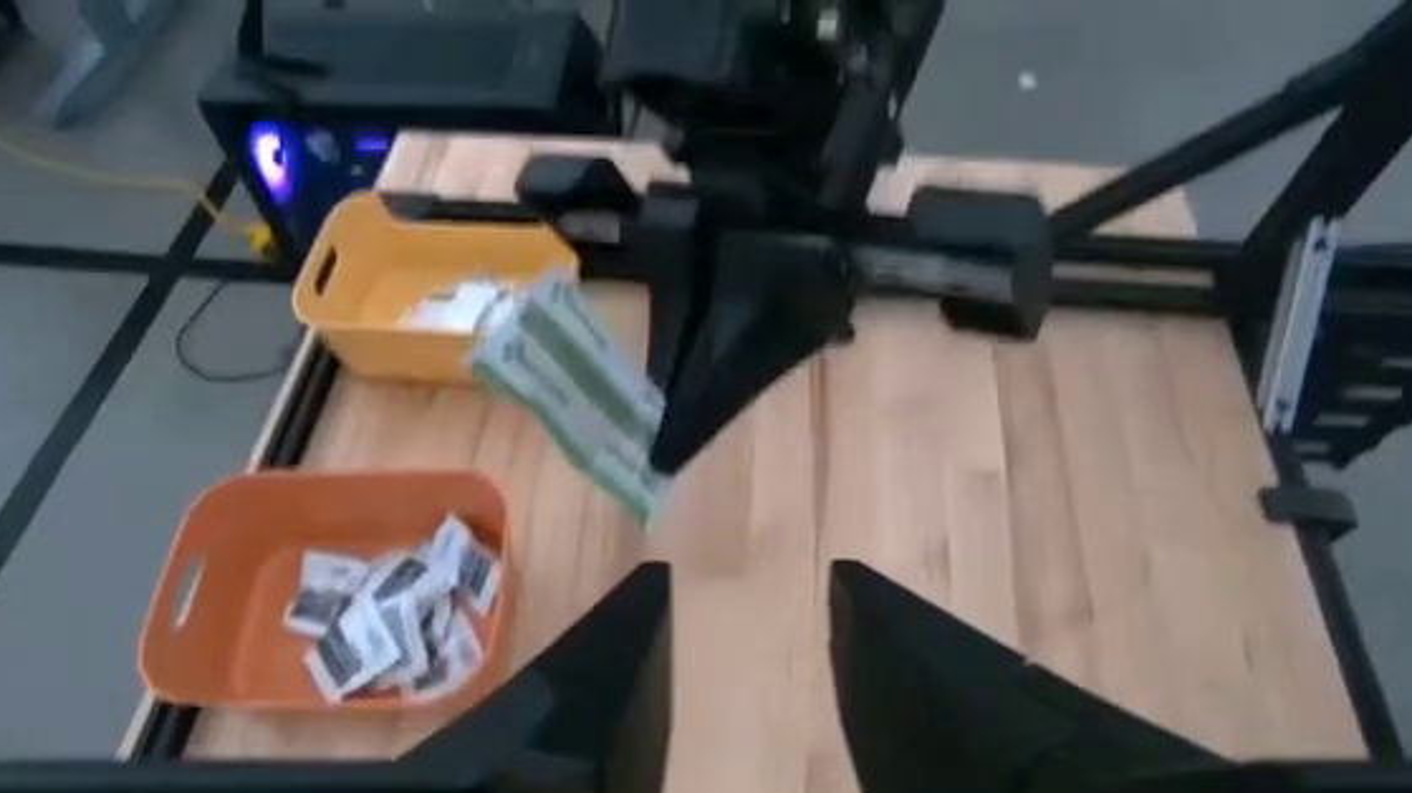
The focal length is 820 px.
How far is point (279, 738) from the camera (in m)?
0.51
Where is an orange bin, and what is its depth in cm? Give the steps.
Position in the image: (223, 657)
Endpoints: (155, 590), (508, 590)
Apparent size = 508 - 155 = 353 px
Physical size ~ 20.6 cm
Distance = focal length * physical size / apparent size = 820 * 20.6 / 353 = 47.9 cm
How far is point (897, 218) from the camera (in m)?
0.24
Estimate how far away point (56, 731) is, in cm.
133.1
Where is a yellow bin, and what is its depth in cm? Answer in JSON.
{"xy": [385, 261], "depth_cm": 69.1}
